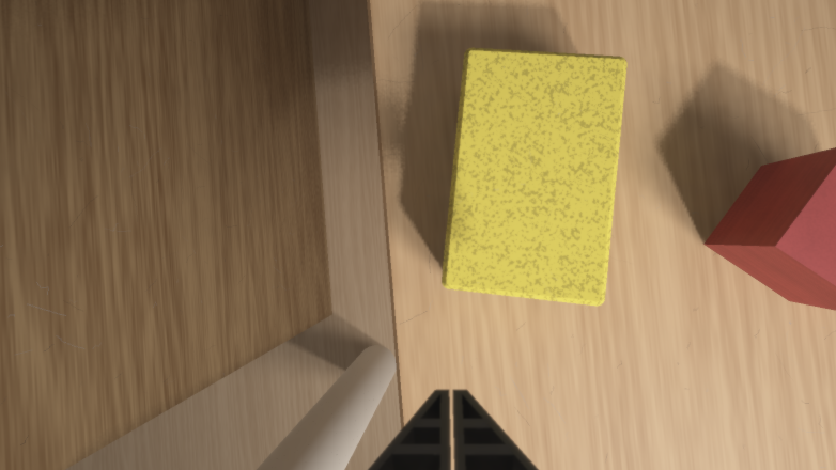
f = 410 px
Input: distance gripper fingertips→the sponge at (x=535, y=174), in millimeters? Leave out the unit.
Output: 90
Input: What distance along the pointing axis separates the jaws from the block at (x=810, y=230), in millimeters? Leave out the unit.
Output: 50
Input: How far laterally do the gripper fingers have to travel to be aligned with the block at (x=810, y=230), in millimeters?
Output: 126 to the right
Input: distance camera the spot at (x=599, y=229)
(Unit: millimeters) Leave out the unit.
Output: 158
